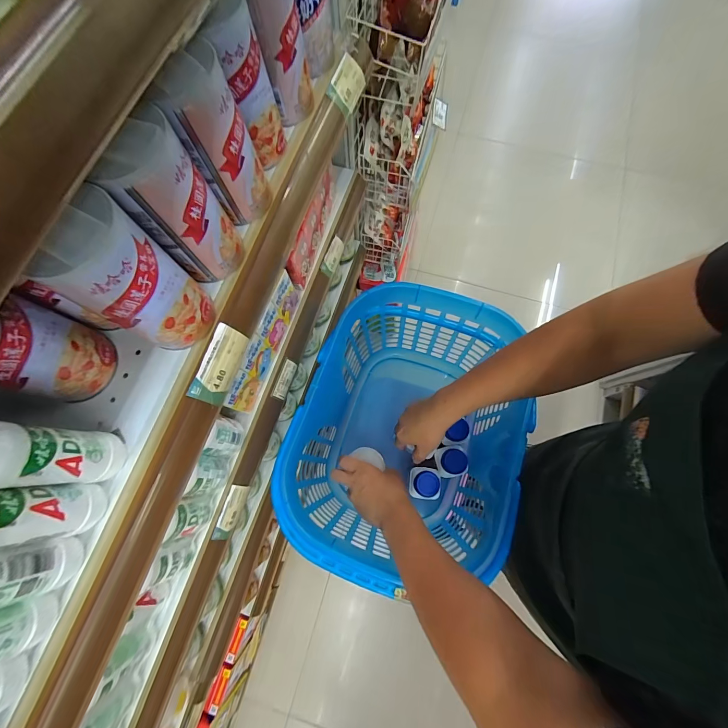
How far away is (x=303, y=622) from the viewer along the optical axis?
124.3 centimetres

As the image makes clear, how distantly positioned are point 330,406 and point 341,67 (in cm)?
48.3

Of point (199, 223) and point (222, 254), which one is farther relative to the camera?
point (222, 254)

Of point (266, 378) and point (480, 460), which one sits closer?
point (266, 378)

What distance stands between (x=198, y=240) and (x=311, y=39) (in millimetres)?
270

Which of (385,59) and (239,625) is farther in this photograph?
(239,625)

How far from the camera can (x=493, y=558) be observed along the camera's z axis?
0.400m

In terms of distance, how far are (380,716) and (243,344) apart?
136.9cm

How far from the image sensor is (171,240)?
25.6 centimetres

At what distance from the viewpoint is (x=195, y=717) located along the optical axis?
0.555m

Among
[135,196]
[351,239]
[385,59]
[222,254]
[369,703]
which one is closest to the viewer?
[135,196]

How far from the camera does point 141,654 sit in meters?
0.381

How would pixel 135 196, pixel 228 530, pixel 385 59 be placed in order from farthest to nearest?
pixel 385 59 → pixel 228 530 → pixel 135 196

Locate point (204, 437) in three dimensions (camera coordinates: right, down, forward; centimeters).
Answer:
(-14.9, 6.9, 31.2)

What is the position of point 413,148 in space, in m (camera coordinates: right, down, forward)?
(0.095, -0.416, 0.646)

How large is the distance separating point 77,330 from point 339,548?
356mm

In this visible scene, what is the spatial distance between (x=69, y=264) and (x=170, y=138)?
0.341 feet

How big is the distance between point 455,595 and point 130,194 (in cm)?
40.8

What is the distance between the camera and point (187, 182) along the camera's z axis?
23.1 centimetres

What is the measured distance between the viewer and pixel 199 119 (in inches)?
9.29

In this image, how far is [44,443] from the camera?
0.206 meters

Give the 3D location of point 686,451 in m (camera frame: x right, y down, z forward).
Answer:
(0.188, 0.051, 0.195)

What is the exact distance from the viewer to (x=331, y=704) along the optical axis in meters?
1.059
